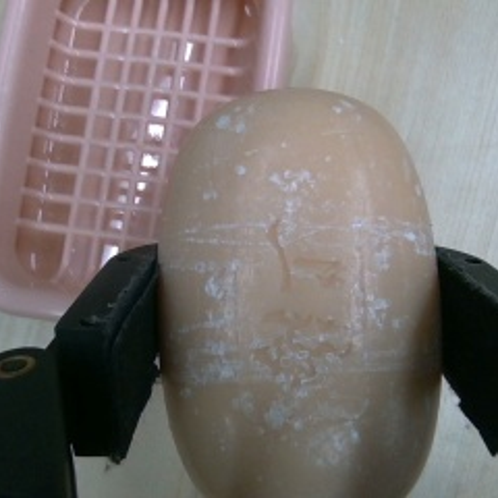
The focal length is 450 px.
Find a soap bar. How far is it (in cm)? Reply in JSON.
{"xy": [299, 291], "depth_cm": 7.5}
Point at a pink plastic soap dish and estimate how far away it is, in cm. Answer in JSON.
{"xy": [117, 69], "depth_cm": 15.6}
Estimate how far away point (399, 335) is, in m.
0.078
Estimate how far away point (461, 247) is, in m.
0.156
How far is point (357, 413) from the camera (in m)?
0.074
